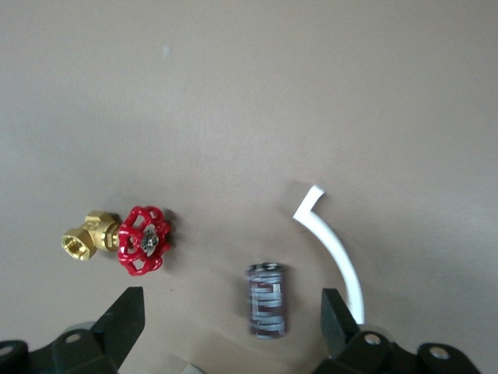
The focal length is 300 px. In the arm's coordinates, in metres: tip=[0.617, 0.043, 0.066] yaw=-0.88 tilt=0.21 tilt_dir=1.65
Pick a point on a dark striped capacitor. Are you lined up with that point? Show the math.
Dark striped capacitor: at (266, 299)
Going straight down, the gripper lands at: (250, 279)
Offset right in the image ≈ 0.012 m
Offset up in the image ≈ -0.012 m
Image right, in the arm's axes = (cos(yaw), sin(yaw)) = (cos(-0.88), sin(-0.88)) = (0.637, -0.771)
Image up, in the arm's axes = (-sin(yaw), cos(yaw)) = (0.771, 0.637)
Move = offset right × image right + offset up × image up = 0.012 × (0.637, -0.771) + (-0.012) × (0.771, 0.637) = (-0.002, -0.017) m
Target = tip + move = (0.617, 0.043) + (-0.002, -0.017) = (0.615, 0.026) m
Distance to move = √((-0.002)² + (-0.017)²) = 0.017 m
Lined up (within 0.02 m)? 0.017 < 0.02, so yes
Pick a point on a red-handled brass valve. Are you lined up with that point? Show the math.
Red-handled brass valve: at (128, 241)
Going straight down, the gripper lands at: (250, 279)
Offset right in the image ≈ -0.079 m
Offset up in the image ≈ 0.030 m
Image right, in the arm's axes = (cos(yaw), sin(yaw)) = (cos(-0.88), sin(-0.88)) = (0.637, -0.771)
Image up, in the arm's axes = (-sin(yaw), cos(yaw)) = (0.771, 0.637)
Move = offset right × image right + offset up × image up = -0.079 × (0.637, -0.771) + 0.030 × (0.771, 0.637) = (-0.027, 0.080) m
Target = tip + move = (0.617, 0.043) + (-0.027, 0.080) = (0.590, 0.123) m
Distance to move = √((-0.027)² + 0.080²) = 0.084 m
Lined up (within 0.02 m)? 0.084 ≥ 0.02, so no
